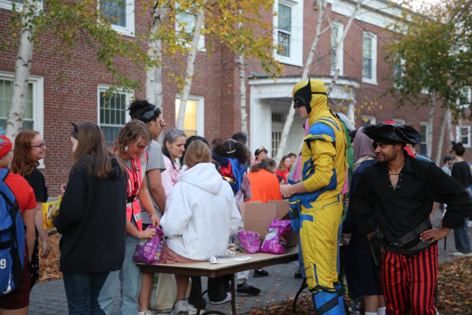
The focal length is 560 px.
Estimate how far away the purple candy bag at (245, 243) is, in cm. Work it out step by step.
Edges: (234, 241), (261, 241)
Physical span ≈ 29.5 cm
Span in pixels = 261 − 234 = 27 px
Distance from the camera = focal length × physical span / span in pixels = 560 × 29.5 / 27 = 611.9 cm
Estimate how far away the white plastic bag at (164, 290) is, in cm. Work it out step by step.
Edges: (165, 273), (161, 312)
Physical span ≈ 38.4 cm
Span in pixels = √((165 − 161)² + (312 − 273)²) = 39 px
Distance from the camera = focal length × physical span / span in pixels = 560 × 38.4 / 39 = 551.4 cm
